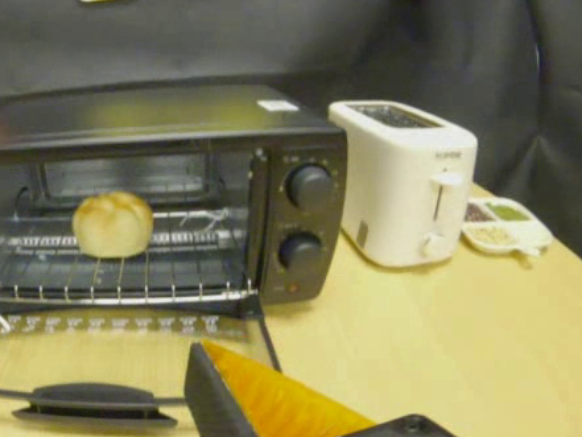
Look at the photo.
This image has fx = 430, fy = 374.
* **the point at (298, 416) depth (from camera):** 10.6cm
* **depth to the point at (407, 273):** 48.7cm
* **straight-line distance the white toaster located at (405, 182) to the point at (82, 193):** 37.7cm
* **measured depth of the white toaster located at (405, 182):** 43.6cm
* **farther item, the point at (420, 85) vs the point at (82, 193):** the point at (420, 85)
* **range the point at (420, 85) to the point at (89, 412):** 84.7cm
* **dist the point at (298, 416) to the point at (407, 273):** 40.3cm
* **Euclidean distance the point at (371, 196) to the point at (37, 234):** 36.5cm
